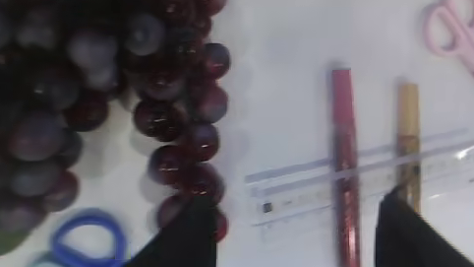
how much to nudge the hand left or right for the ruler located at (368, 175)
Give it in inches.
Right: 2 in.
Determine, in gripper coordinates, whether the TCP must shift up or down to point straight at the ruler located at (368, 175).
Down.
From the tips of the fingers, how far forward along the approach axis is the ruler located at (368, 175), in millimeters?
160 mm.
